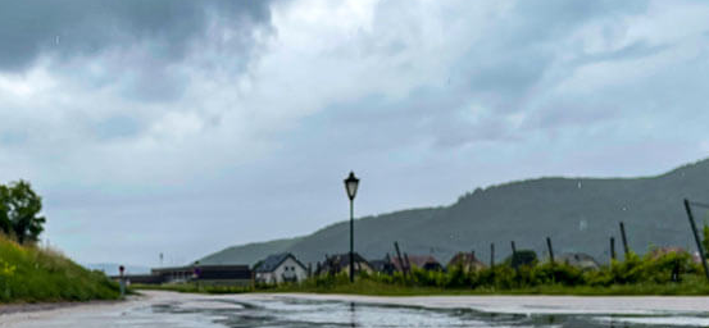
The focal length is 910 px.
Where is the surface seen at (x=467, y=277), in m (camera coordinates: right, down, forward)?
(4.13, 4.19, 33.79)

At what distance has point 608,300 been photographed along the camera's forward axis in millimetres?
17831

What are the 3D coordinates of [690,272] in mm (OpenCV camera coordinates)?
(8537, 2783, 23837)

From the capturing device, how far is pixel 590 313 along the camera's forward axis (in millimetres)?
11691

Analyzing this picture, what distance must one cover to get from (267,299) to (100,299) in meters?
5.34

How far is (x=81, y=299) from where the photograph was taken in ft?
84.6

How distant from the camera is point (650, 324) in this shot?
8685 mm

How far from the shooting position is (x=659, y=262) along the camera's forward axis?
934 inches

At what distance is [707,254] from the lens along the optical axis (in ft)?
75.4

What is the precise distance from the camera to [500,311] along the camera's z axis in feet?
40.7

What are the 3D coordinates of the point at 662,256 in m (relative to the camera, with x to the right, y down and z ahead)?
(7.86, 2.40, 23.94)

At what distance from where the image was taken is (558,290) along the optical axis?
25.9 meters

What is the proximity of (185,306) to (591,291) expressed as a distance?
1067 centimetres

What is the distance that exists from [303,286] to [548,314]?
151ft

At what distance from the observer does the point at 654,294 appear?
2070 centimetres
